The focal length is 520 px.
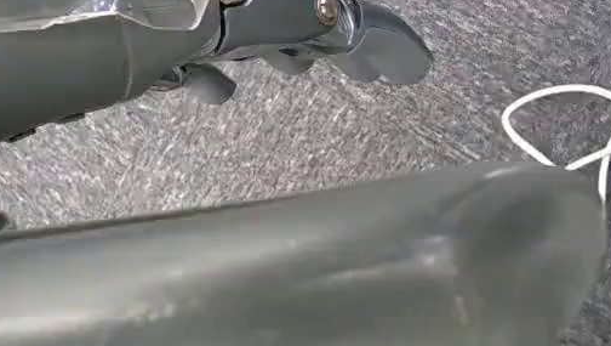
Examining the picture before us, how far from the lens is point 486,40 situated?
0.663 m

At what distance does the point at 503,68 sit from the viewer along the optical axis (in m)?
0.654

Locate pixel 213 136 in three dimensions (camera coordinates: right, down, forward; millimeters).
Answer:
(-143, -55, 812)

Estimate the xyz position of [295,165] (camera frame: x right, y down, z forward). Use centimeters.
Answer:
(-1.5, -0.9, 75.5)

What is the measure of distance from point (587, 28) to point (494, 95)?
125mm

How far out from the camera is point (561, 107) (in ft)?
2.048

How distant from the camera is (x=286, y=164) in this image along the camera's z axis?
0.760m

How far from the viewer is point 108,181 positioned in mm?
892

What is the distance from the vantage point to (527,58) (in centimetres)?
64.3

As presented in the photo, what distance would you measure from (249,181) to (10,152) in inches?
20.89

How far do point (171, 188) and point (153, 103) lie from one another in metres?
0.145

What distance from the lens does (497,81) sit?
0.655 metres

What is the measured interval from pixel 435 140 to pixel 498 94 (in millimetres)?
94

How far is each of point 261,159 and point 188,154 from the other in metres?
0.131

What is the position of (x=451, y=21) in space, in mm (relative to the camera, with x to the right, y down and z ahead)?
(188, -194, 682)

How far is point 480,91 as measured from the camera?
662 millimetres

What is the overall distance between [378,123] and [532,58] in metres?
0.203

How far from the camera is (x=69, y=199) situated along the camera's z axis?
3.039ft
